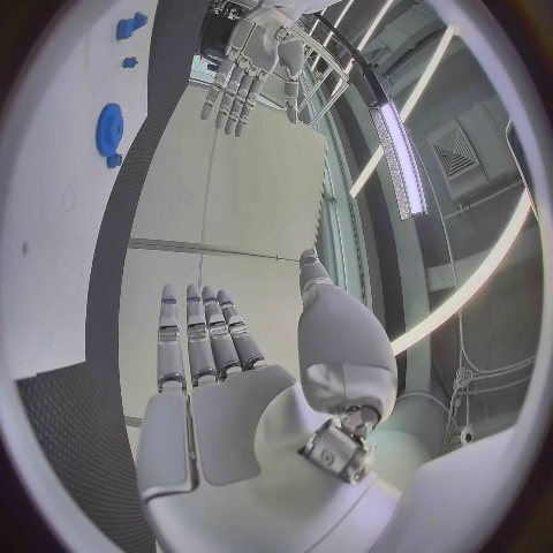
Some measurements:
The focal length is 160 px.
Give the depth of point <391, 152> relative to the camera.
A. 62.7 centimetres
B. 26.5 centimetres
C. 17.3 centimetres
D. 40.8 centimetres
D.
